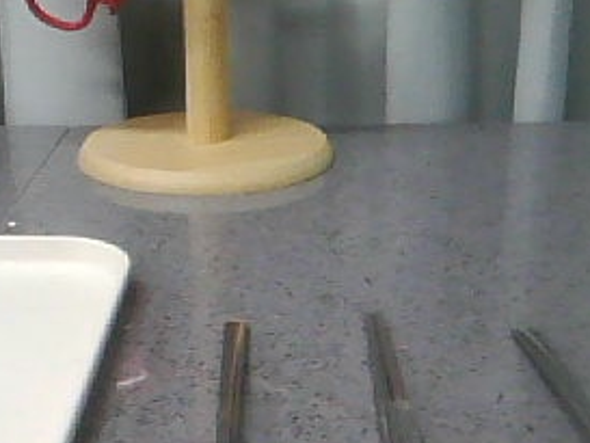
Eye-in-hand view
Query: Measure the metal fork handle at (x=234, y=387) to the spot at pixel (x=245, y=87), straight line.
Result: 386 millimetres
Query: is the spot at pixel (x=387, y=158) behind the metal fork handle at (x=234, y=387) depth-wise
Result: Yes
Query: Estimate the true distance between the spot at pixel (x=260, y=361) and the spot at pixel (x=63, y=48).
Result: 387 millimetres
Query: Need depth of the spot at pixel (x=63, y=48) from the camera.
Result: 700 millimetres
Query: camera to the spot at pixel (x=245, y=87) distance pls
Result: 713 millimetres
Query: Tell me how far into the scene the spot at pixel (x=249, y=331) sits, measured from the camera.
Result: 400 millimetres
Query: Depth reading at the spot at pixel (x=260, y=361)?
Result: 379 millimetres
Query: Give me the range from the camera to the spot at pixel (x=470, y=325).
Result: 411 millimetres
